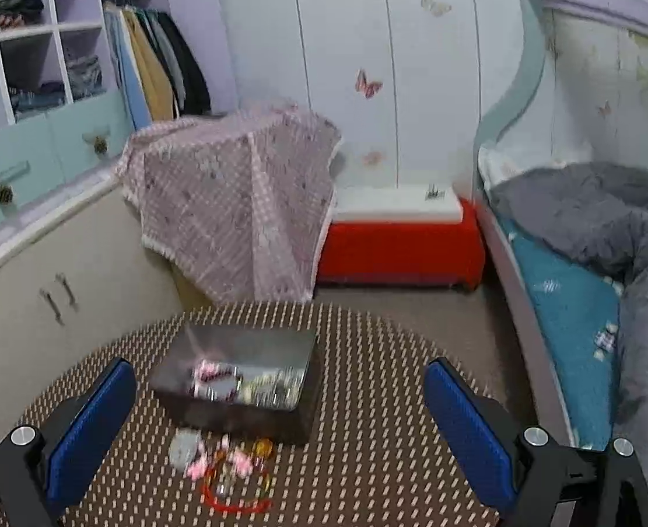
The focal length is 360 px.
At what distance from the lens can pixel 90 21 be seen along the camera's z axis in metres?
0.863

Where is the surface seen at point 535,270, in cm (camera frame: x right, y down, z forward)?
(64.4, 2.2, 95.7)

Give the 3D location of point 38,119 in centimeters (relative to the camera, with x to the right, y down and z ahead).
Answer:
(-80.8, -42.4, 73.5)

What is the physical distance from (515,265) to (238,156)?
916 millimetres

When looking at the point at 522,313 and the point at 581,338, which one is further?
the point at 522,313

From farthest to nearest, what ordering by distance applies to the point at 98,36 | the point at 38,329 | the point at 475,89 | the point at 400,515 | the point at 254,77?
the point at 254,77
the point at 475,89
the point at 98,36
the point at 38,329
the point at 400,515

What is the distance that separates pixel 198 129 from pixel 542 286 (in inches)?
48.19

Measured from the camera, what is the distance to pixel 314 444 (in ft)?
0.991

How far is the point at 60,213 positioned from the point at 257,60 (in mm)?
1146

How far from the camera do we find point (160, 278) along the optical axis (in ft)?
4.087

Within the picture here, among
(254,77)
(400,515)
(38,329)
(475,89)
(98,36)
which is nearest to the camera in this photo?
(400,515)

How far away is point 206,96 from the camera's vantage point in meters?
1.441

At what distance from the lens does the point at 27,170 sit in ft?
2.388

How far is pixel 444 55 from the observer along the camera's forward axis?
134.2 centimetres

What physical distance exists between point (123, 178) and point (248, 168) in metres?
0.437

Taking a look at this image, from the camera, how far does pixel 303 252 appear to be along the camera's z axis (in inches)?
50.52

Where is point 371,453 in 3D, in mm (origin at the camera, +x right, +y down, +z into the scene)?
(47, 168, 288)

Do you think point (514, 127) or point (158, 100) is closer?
point (158, 100)

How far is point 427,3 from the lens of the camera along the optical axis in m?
1.227

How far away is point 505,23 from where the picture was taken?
119.3cm

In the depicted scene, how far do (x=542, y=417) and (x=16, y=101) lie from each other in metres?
1.608

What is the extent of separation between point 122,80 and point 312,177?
0.836 m

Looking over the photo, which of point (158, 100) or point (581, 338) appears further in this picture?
point (158, 100)
